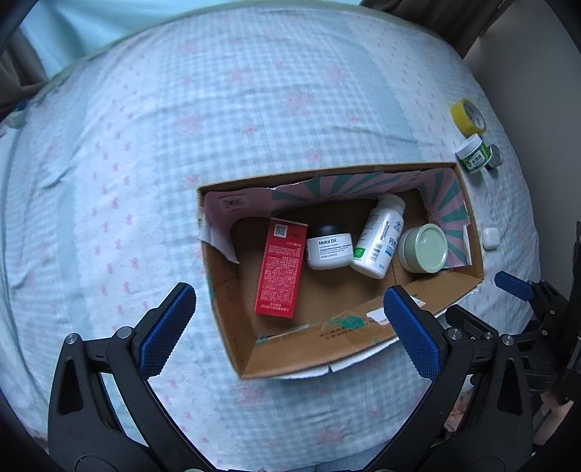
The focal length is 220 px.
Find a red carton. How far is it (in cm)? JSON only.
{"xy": [285, 240], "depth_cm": 23.0}
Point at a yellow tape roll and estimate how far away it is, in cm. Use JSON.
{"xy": [467, 117], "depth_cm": 32.4}
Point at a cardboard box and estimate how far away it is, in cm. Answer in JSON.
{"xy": [329, 326], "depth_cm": 22.0}
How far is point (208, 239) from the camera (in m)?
0.17
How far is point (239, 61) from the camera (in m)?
0.31
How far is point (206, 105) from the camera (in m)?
0.28
